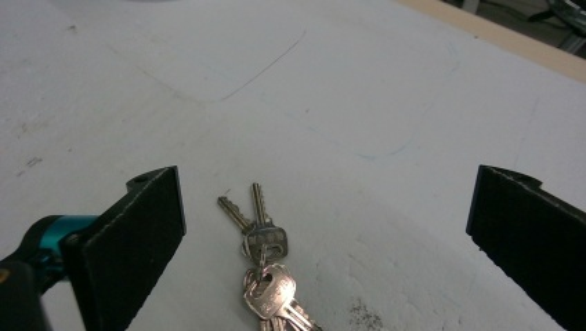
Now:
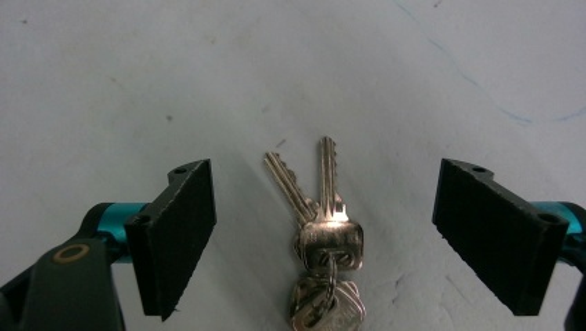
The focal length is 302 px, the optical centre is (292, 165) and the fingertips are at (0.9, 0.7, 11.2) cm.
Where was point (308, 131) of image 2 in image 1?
[244, 182]
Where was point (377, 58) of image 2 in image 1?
[279, 139]
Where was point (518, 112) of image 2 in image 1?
[366, 154]
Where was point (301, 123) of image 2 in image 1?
[239, 178]
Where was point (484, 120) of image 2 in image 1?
[348, 161]
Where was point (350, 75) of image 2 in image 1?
[265, 150]
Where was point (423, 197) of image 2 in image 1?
[322, 208]
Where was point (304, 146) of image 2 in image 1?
[242, 191]
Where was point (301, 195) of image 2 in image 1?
[243, 217]
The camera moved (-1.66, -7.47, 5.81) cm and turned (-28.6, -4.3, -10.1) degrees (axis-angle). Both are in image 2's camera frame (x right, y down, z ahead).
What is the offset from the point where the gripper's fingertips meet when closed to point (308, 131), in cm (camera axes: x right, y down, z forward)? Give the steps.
Match in image 1: (244, 182)
Lens distortion: small
Corrected for the turn = (244, 182) rotated by (28.6, 4.3, 10.1) degrees = (275, 15)
Parallax in y = 15 - 131 = -116 px
Pixels from centre = 15 - 165 = -150 px
Depth = (focal length * move down - pixels from centre * move ahead) / parallax = (302 * (-7.47) - (-150) * 5.81) / (-116) = (-2255.94 - (-871.5)) / (-116) = -1384.44 / (-116) = 11.9 cm
Right of the camera = (x - centre x) * depth / focal length = (308 - 292) * 11.9 / 302 = 0.6 cm
Down from the camera = (y - centre y) * depth / focal length = (131 - 165) * 11.9 / 302 = -1.3 cm
Offset = (right, down, depth) - fingertips = (0.6, -1.3, 11.9) - (0.9, 0.7, 11.2) = (-0.3, -2.0, 0.7) cm
Between the fingers? maybe
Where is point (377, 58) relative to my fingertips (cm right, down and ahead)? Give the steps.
Match in image 1: (279, 139)
Lens distortion: small
Corrected for the turn = (279, 139) rotated by (28.6, 4.3, 10.1) degrees = (323, -34)
Parallax in y = -34 - 58 = -92 px
Pixels from centre = -34 - 165 = -199 px
Depth = (focal length * move down - pixels from centre * move ahead) / parallax = (302 * (-7.47) - (-199) * 5.81) / (-92) = (-2255.94 - (-1156.19)) / (-92) = -1099.75 / (-92) = 12.0 cm
Right of the camera = (x - centre x) * depth / focal length = (377 - 292) * 12.0 / 302 = 3.4 cm
Down from the camera = (y - centre y) * depth / focal length = (58 - 165) * 12.0 / 302 = -4.3 cm
Offset = (right, down, depth) - fingertips = (3.4, -4.3, 12.0) - (0.9, 0.7, 11.2) = (2.5, -5.0, 0.8) cm
Between the fingers? no
